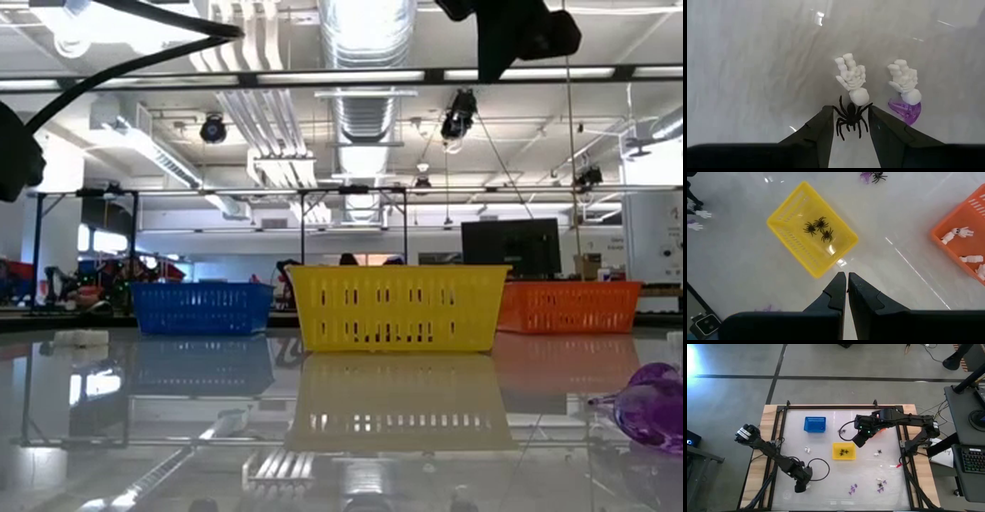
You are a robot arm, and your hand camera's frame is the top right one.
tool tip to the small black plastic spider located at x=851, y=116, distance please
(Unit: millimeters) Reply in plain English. Straight-line range from the fingertips to the small black plastic spider located at x=851, y=116: 17mm.
